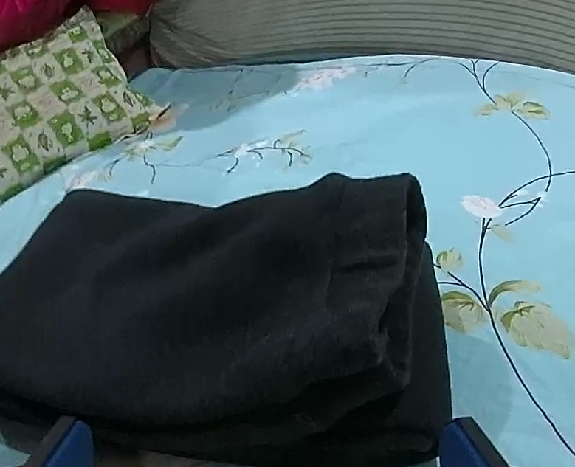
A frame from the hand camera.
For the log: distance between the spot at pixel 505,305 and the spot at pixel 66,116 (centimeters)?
54.4 centimeters or so.
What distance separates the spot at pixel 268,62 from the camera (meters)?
0.649 meters from the camera.
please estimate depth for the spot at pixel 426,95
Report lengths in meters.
The spot at pixel 426,95 sits about 0.444 meters away.
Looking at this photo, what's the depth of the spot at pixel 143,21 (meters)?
Roughly 0.751 meters from the viewpoint.
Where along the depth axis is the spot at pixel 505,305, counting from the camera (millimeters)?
The depth is 228 millimeters.
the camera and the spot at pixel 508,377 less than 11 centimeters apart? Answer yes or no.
No
